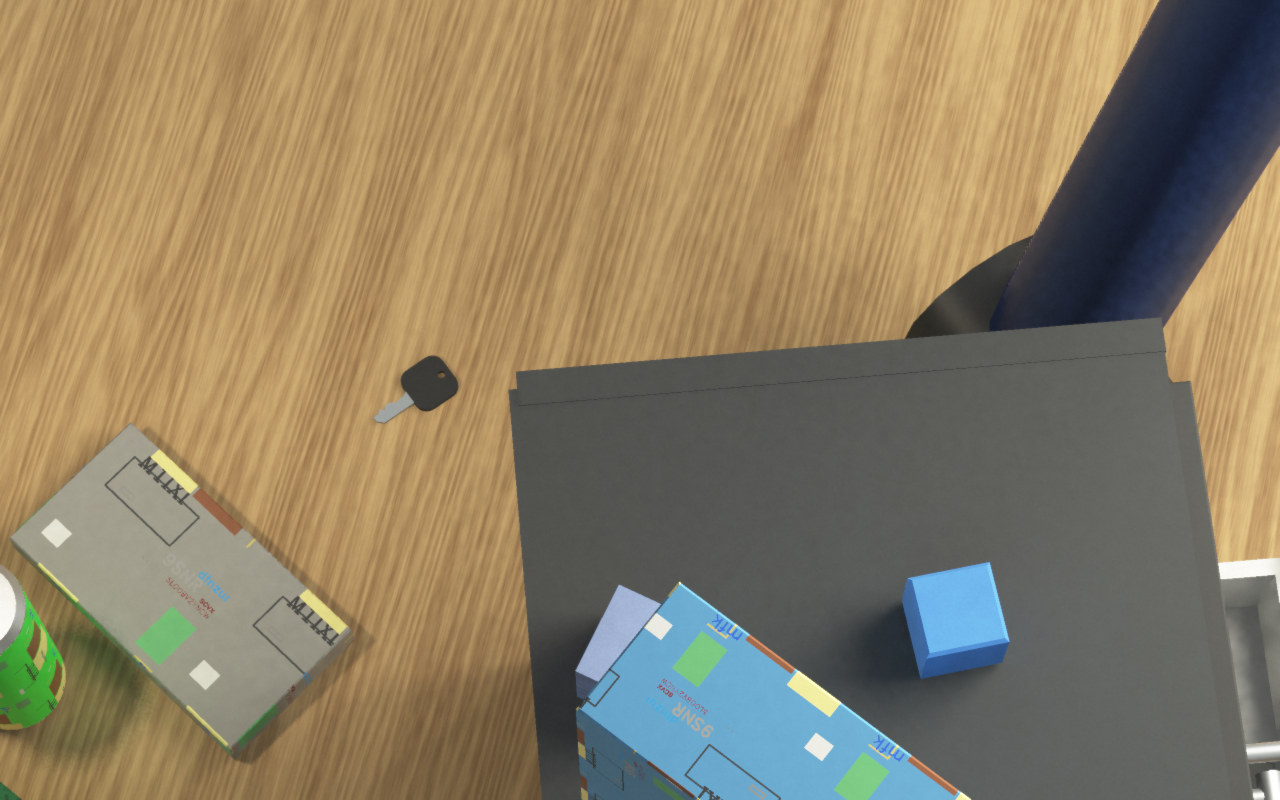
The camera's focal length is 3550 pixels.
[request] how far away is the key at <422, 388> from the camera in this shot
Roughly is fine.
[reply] 1.9 m.
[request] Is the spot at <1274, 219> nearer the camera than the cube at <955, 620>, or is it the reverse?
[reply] The cube at <955, 620>.
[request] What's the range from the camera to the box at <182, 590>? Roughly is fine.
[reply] 1.8 m.
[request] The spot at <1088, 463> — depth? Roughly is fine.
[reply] 1.4 m.
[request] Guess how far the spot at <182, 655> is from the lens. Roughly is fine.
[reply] 1.8 m.
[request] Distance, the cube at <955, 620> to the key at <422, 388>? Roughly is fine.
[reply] 0.6 m.
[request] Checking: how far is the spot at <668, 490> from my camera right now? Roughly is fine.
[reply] 1.4 m.
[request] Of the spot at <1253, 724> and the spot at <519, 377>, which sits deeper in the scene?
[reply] The spot at <1253, 724>.
